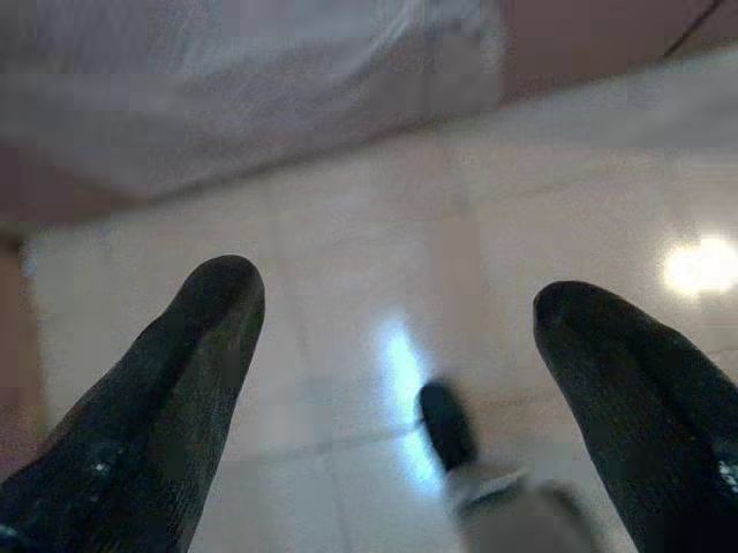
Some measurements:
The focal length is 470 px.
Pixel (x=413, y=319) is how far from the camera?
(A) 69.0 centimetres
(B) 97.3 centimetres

A

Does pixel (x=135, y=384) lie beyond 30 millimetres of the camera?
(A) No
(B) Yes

B

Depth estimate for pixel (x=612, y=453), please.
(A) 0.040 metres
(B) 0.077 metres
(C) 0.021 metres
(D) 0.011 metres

B

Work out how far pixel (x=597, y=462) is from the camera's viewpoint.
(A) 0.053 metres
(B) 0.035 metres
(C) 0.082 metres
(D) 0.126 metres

C

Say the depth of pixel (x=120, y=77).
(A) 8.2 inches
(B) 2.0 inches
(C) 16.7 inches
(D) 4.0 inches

C

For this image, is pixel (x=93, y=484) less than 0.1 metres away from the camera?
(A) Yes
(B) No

A

